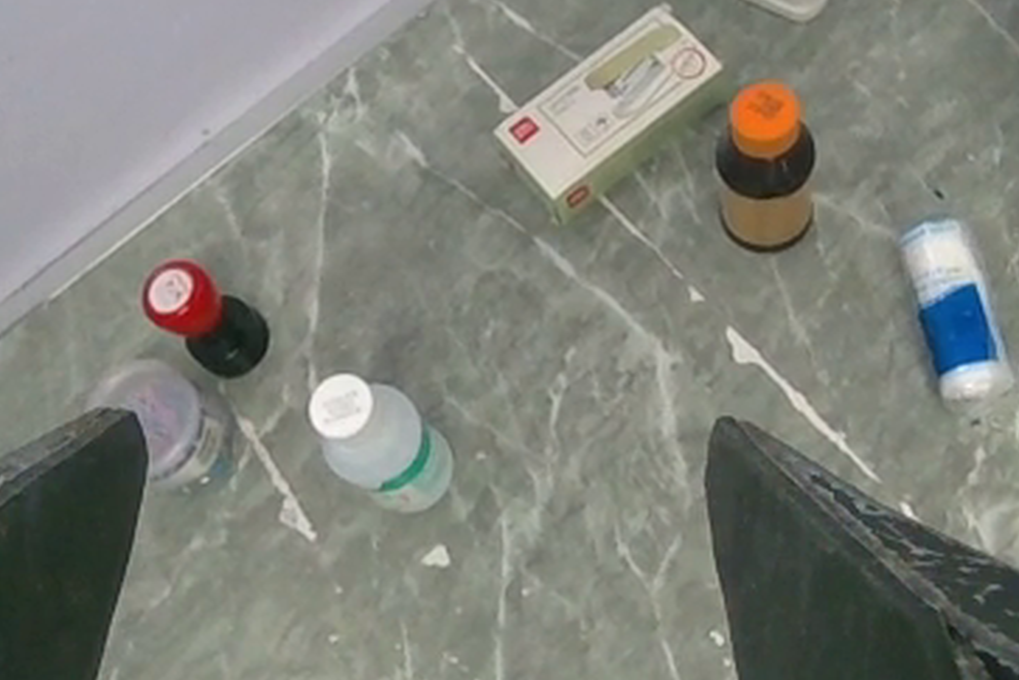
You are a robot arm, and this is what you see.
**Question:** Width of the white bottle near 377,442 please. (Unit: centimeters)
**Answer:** Something like 4.4 cm.

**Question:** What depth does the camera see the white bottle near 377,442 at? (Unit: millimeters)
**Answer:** About 474 mm from the camera.

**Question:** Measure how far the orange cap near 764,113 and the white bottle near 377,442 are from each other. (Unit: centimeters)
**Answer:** 21.7 cm or so.

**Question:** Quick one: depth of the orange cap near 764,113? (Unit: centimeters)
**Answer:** That's 46.8 cm.

